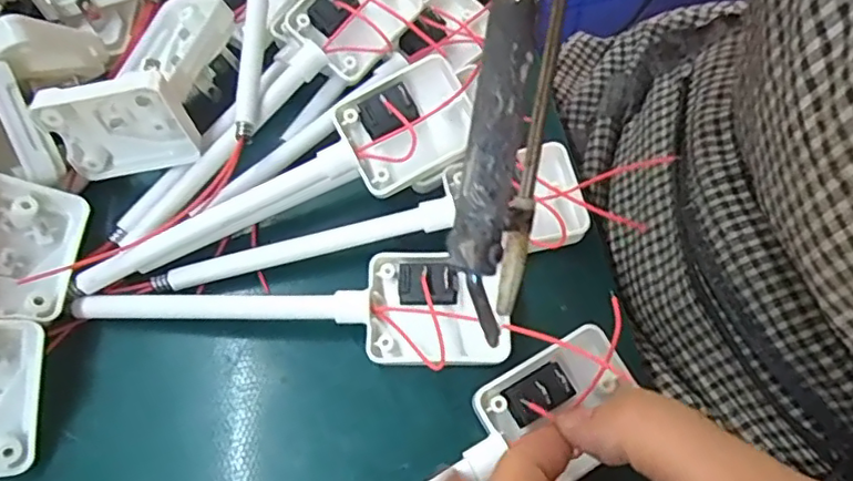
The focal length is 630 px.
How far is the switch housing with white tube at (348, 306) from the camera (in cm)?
21.6
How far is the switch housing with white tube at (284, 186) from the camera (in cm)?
22.4
